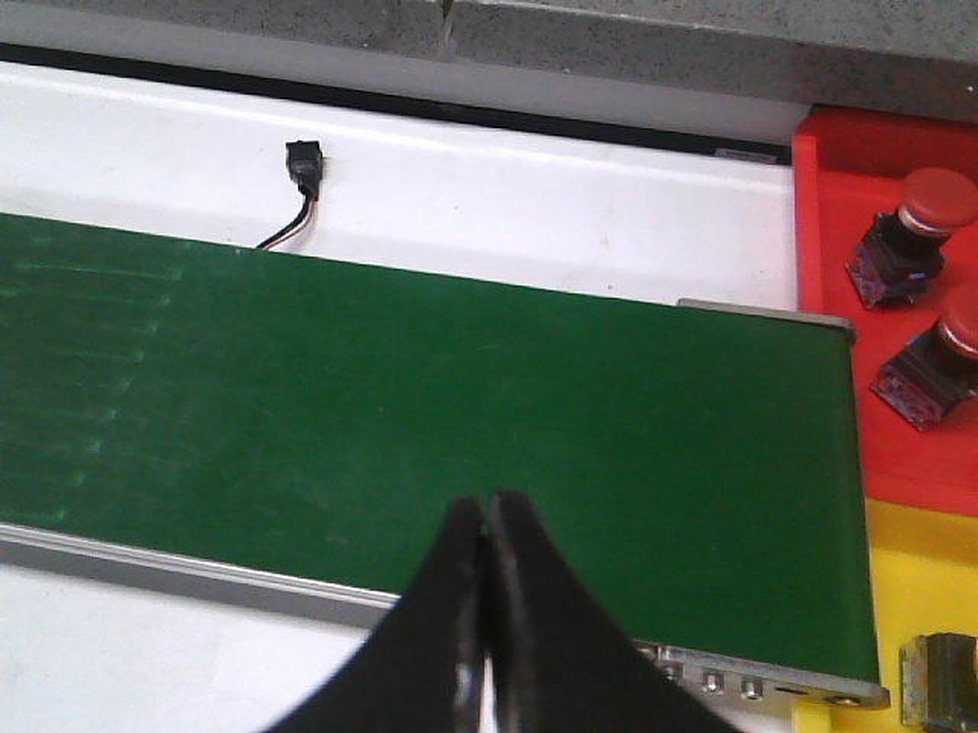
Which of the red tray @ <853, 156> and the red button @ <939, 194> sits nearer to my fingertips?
the red button

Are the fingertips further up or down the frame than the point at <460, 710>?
up

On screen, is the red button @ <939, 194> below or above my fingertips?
above

